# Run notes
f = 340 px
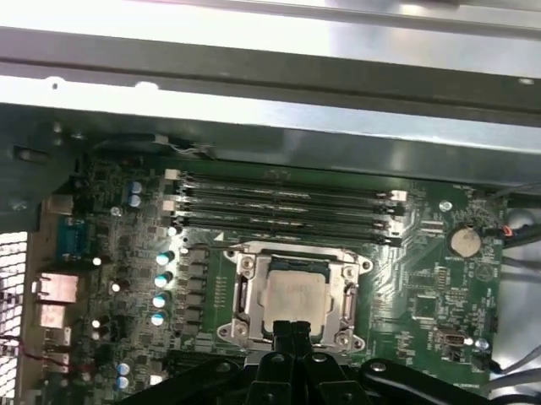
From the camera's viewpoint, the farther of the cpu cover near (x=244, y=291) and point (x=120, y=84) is the cpu cover near (x=244, y=291).
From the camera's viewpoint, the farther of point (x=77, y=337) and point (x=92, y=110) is point (x=77, y=337).
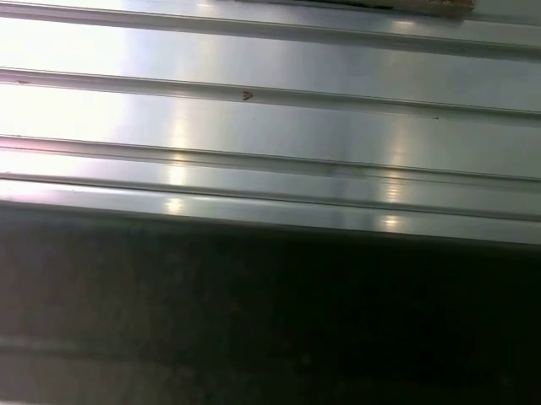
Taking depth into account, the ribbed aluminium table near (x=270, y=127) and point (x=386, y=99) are 7.1 cm apart.
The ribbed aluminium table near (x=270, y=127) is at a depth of 20.0 cm.
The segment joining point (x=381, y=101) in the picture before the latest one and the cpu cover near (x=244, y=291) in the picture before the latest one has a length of 17.3 cm.
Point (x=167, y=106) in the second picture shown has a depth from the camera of 19.9 cm.
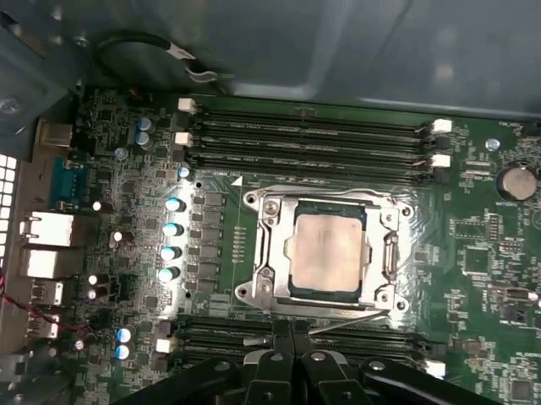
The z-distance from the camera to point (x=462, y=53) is 14.6 cm.
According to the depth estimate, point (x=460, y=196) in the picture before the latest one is 19.6 cm from the camera.
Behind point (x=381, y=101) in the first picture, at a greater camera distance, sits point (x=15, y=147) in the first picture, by 5.9 cm.
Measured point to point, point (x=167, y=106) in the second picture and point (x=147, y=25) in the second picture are 5.1 cm apart.
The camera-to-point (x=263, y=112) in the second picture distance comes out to 20.0 cm.
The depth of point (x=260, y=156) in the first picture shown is 20.5 cm.
